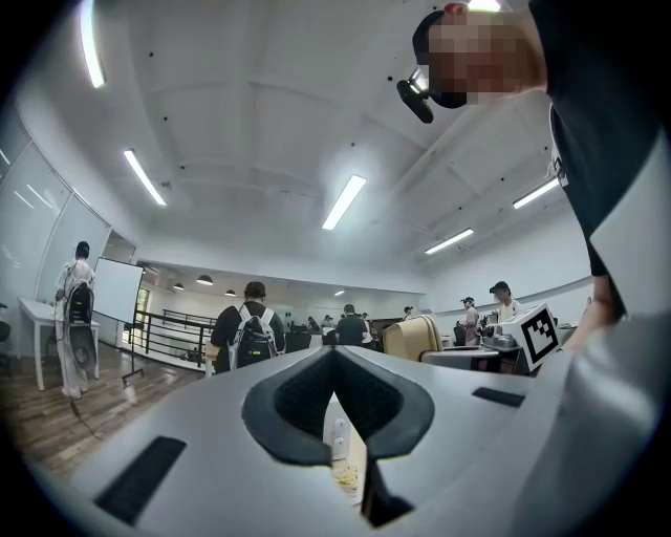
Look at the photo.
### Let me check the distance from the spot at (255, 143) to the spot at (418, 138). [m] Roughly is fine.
That's roughly 2.6 metres.

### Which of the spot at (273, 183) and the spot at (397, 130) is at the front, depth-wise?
The spot at (397, 130) is closest.

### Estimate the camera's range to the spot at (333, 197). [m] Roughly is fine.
Its depth is about 3.2 metres.

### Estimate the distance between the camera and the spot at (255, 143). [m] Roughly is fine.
Maybe 2.0 metres.

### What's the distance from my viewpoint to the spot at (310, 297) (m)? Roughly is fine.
Close to 7.1 metres.

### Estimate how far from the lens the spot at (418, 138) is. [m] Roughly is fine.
1.8 metres, roughly.

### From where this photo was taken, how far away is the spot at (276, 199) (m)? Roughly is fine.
About 3.2 metres.

